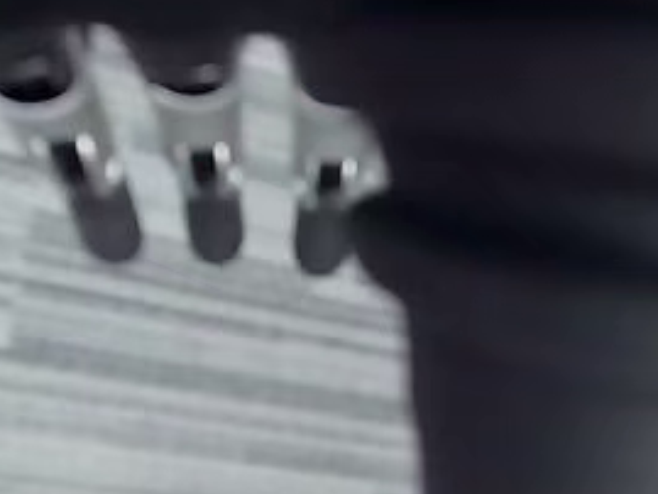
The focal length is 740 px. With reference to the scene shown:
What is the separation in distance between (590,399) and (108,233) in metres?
0.17

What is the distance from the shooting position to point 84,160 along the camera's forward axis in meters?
0.16

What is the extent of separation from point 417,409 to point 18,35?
0.208ft

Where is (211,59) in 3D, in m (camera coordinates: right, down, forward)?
(-0.016, -0.025, 0.107)

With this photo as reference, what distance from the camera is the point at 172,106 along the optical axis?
16.8 centimetres

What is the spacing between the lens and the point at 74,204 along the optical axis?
0.604 ft

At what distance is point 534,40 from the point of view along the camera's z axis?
4.8cm

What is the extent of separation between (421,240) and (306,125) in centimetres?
9.0

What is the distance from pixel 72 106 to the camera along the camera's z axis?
142 millimetres

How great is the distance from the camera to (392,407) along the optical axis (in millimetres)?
691

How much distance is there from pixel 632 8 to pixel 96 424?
0.62 metres

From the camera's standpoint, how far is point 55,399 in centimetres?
60.5

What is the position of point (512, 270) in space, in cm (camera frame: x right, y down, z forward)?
(1.3, 0.2, 5.2)

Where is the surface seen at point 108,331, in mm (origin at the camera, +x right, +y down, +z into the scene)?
(-191, 72, 639)

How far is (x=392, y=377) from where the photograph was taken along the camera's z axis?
2.305ft

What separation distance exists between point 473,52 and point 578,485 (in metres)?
0.03

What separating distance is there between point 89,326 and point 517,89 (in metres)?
0.63

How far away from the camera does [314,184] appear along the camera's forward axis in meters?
0.16
